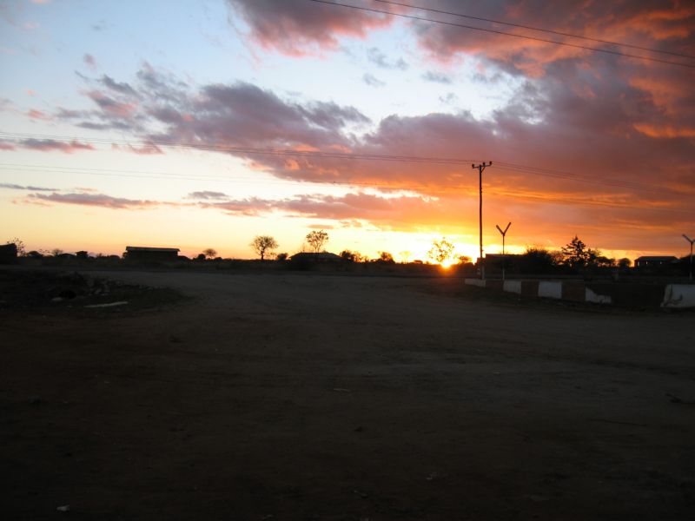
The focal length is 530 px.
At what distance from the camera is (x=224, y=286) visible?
2269cm

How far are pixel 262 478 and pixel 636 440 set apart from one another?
3.98m

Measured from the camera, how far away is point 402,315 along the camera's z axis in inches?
647

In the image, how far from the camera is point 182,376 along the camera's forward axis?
8320 millimetres

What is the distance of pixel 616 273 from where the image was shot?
46.8 m

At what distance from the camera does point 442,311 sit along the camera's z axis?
18688 millimetres

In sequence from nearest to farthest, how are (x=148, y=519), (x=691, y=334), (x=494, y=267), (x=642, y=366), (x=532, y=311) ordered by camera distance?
(x=148, y=519)
(x=642, y=366)
(x=691, y=334)
(x=532, y=311)
(x=494, y=267)

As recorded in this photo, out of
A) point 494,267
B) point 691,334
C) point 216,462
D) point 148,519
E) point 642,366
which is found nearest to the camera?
point 148,519

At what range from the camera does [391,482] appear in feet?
14.9

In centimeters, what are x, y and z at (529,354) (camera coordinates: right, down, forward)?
(379, 196, 1106)

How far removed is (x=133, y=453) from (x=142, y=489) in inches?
33.8

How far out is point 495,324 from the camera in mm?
15867

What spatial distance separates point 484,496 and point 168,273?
1167 inches

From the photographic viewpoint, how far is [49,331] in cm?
1162

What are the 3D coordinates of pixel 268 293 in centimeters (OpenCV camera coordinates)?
(-311, 129, 2097)

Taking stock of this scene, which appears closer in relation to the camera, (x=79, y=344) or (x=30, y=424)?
(x=30, y=424)

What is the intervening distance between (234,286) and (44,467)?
18.3 metres

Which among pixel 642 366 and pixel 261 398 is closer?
pixel 261 398

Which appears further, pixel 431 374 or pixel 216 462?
pixel 431 374

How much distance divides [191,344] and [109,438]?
5.33m

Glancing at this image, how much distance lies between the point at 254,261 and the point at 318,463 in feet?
247

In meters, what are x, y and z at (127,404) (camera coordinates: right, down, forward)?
(-2.80, 1.83, 6.75)

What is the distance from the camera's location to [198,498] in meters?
4.15
